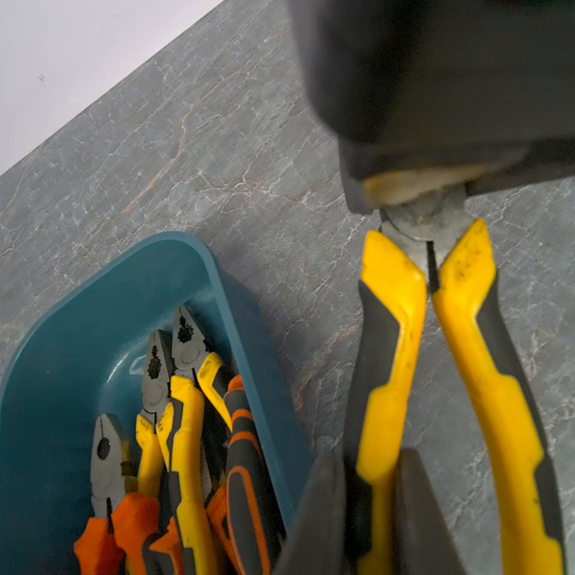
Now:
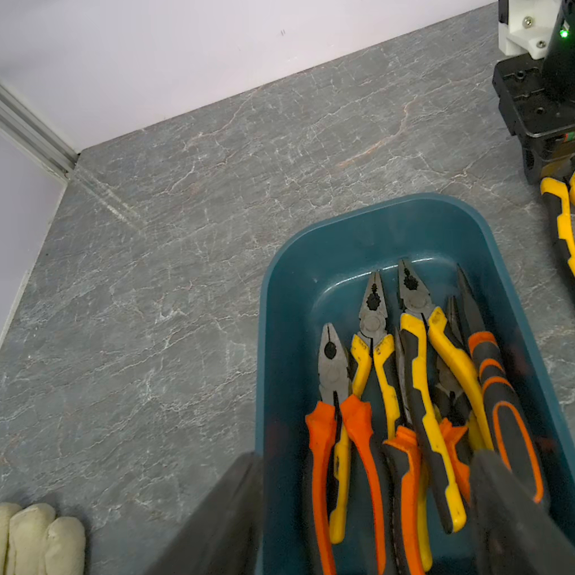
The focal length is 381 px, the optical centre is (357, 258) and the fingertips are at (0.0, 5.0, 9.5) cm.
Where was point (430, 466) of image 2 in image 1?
[184, 566]
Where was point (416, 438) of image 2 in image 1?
[182, 529]
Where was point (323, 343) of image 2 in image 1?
[96, 442]
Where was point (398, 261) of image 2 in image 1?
[175, 310]
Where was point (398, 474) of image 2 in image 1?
out of view
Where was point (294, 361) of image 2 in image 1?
[74, 475]
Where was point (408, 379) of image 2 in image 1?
[169, 461]
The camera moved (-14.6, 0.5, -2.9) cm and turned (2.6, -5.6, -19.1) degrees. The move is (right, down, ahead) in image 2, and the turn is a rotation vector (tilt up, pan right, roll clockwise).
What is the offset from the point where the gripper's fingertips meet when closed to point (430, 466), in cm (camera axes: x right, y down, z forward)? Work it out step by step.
In image 1: (184, 566)
Lens distortion: small
With the camera's turn undone = (184, 566) rotated by (-2.6, 5.6, 19.1) degrees = (131, 511)
Disparity in x = 131 - 430 = -299 px
Pixels from centre = 131 - 357 = -226 px
Depth = (focal length × move right - pixels from centre × move ahead) / disparity = (381 × (-14.6) - (-226) × (-2.9)) / (-299) = (-5562.6 - 655.4) / (-299) = -6218 / (-299) = 20.8 cm
Right of the camera ≈ 4.0 cm
Down from the camera ≈ 10.7 cm
Offset = (right, down, depth) - fingertips = (4.0, 10.7, 20.8) - (0.0, 5.0, 9.5) = (4.0, 5.7, 11.3) cm
Would closing now pinch that exact spot? no
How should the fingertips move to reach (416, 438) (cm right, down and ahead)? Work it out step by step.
In image 1: (182, 529)
Lens distortion: small
With the camera's turn undone = (182, 529) rotated by (-2.6, 5.6, 19.1) degrees = (142, 475)
Disparity in x = 142 - 416 = -274 px
Pixels from centre = 142 - 357 = -215 px
Depth = (focal length × move right - pixels from centre × move ahead) / disparity = (381 × (-14.6) - (-215) × (-2.9)) / (-274) = (-5562.6 - 623.5) / (-274) = -6186.1 / (-274) = 22.6 cm
Right of the camera ≈ 3.5 cm
Down from the camera ≈ 10.0 cm
Offset = (right, down, depth) - fingertips = (3.5, 10.0, 22.6) - (0.0, 5.0, 9.5) = (3.5, 5.0, 13.1) cm
Would closing now pinch that exact spot? no
